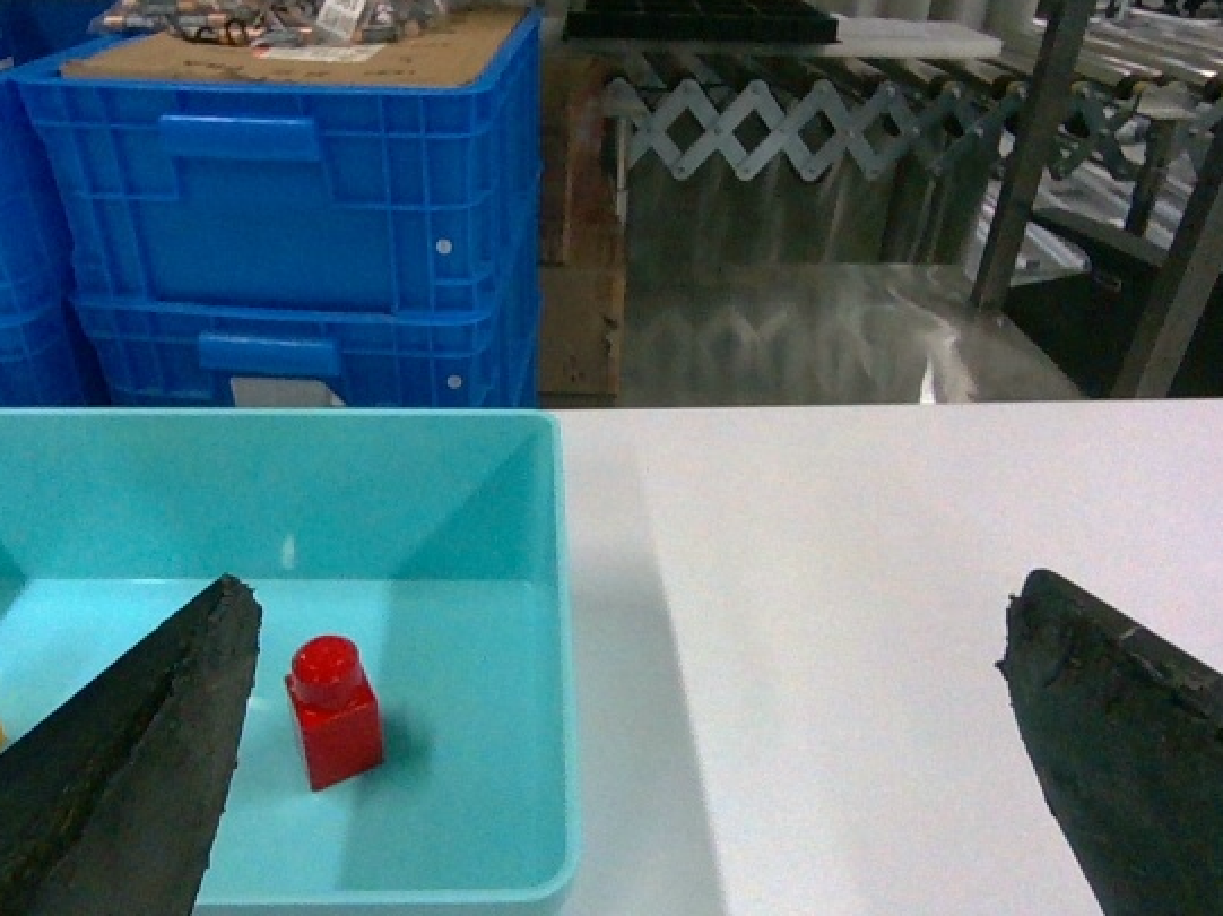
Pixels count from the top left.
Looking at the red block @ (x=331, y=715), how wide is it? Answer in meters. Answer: 0.031 meters
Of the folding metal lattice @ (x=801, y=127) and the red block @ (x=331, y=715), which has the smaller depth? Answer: The red block
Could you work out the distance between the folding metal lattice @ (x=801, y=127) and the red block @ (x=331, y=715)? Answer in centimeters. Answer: 139.6 centimeters
